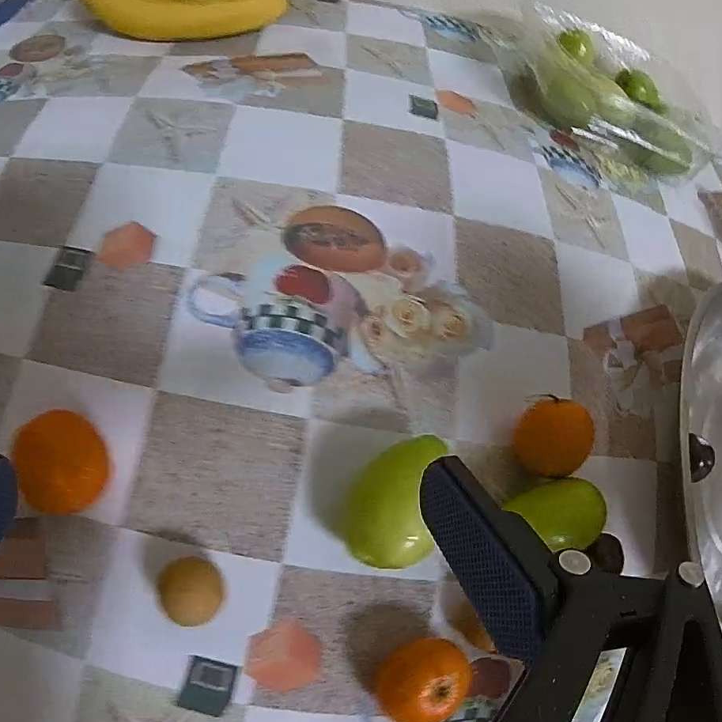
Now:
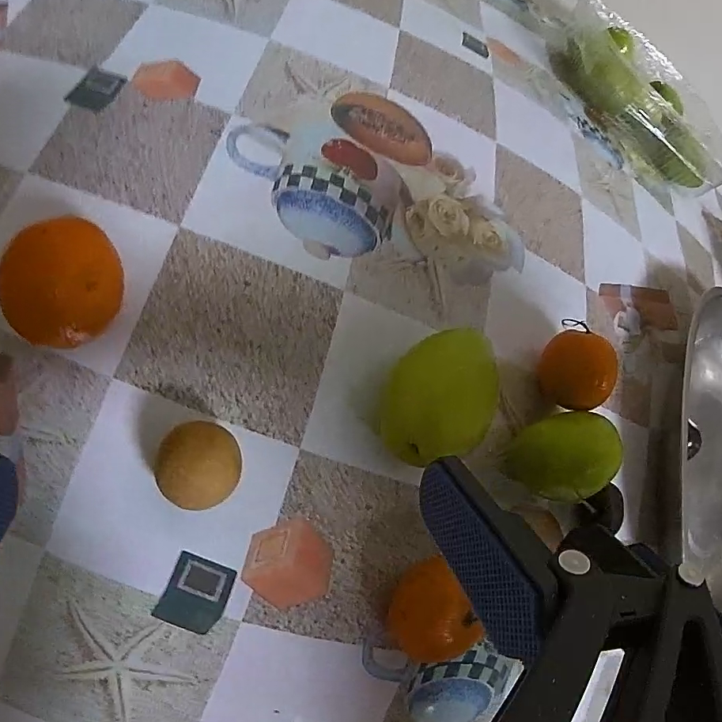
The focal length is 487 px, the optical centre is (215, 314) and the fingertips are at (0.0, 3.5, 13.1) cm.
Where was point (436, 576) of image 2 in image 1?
[422, 651]
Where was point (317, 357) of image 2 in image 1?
[289, 484]
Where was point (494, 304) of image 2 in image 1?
[463, 390]
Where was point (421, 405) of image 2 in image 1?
[390, 509]
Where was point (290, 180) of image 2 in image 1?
[248, 323]
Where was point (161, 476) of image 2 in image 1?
[165, 601]
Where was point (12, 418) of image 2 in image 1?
[44, 566]
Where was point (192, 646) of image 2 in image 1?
out of view
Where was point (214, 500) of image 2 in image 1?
[206, 617]
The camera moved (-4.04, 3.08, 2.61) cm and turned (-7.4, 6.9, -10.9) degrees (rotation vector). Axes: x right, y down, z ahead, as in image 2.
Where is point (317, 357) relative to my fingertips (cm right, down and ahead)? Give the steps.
Same point in image 1: (289, 484)
Lens distortion: small
Without the rotation = (289, 484) rotated by (7.4, -6.9, 10.9) degrees = (202, 420)
Disparity in x = 202 - 317 = -115 px
Pixels from centre = 202 - 215 = -13 px
Depth = (focal length * move right - pixels from centre * move ahead) / disparity = (487 * (-4.04) - (-13) * 2.61) / (-115) = (-1967.48 - (-33.93)) / (-115) = -1933.55 / (-115) = 16.8 cm
Right of the camera = (x - centre x) * depth / focal length = (317 - 215) * 16.8 / 487 = 3.5 cm
Down from the camera = (y - centre y) * depth / focal length = (357 - 314) * 16.8 / 487 = 1.5 cm
Offset = (right, down, depth) - fingertips = (3.5, 1.5, 16.8) - (0.0, 3.5, 13.1) = (3.5, -2.0, 3.7) cm
Is that point where the fingertips would close? no
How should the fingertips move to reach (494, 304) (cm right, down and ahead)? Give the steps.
Same point in image 1: (463, 390)
Lens distortion: too large to triangulate
Depth ≈ 18.6 cm
Right of the camera ≈ 12.1 cm
Down from the camera ≈ -0.4 cm
Offset = (right, down, depth) - fingertips = (12.1, -0.4, 18.6) - (0.0, 3.5, 13.1) = (12.1, -3.9, 5.5) cm
Is that point where the fingertips would close? no
